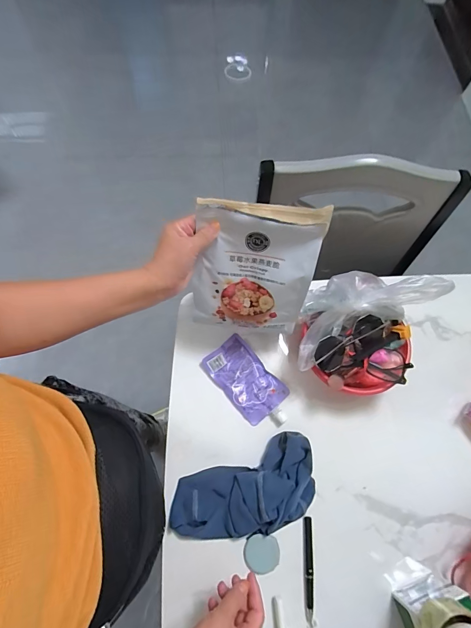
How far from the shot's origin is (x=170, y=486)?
0.52 m

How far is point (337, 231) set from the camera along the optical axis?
0.71m

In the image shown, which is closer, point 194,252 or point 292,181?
point 194,252

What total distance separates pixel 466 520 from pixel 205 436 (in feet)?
1.45

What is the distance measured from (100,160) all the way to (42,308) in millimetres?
1500

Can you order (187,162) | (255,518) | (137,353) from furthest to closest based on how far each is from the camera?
(187,162) > (137,353) > (255,518)

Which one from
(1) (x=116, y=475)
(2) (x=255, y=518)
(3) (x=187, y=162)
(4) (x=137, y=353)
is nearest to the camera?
(1) (x=116, y=475)

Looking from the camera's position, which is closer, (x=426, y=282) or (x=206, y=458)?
(x=426, y=282)

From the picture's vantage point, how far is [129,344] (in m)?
1.35

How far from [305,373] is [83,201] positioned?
4.813 ft

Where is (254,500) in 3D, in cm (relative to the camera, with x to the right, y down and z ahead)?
(2.8, 27.8, 49.2)

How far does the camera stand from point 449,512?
53.2 cm

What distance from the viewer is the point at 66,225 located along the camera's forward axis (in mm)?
1662

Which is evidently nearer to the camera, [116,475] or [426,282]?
[116,475]

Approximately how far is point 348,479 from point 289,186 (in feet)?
1.68

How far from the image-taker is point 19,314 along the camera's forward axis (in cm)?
35.1

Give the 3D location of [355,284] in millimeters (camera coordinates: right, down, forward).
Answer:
(184, -46, 504)

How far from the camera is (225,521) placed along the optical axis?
1.642 feet

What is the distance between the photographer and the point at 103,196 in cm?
162.3

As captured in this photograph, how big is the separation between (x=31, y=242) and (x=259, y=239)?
1.62m

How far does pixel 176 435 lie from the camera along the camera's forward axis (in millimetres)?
554

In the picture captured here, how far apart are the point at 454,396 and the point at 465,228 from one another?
6.344ft

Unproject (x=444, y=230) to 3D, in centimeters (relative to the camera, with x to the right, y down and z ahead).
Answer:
(136.0, -54.3, 214.7)
